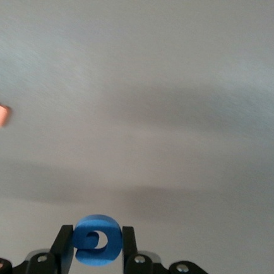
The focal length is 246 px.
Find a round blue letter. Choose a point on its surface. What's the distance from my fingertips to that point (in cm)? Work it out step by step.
Where the fingertips would meet: pixel (97, 246), depth: about 16.4 cm
Round blue letter: pixel (97, 240), depth: about 15.0 cm
Forward = object depth - fingertip depth = 15.0 - 16.4 = -1.4 cm
Right of the fingertips: about 0.1 cm
Down from the fingertips: about -0.9 cm
Distance = sqrt(forward^2 + right^2 + down^2) = sqrt((-1.4)^2 + 0.1^2 + (-0.9)^2) = 1.7 cm
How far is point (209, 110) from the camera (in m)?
0.205
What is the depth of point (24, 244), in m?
0.251
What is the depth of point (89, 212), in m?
0.237
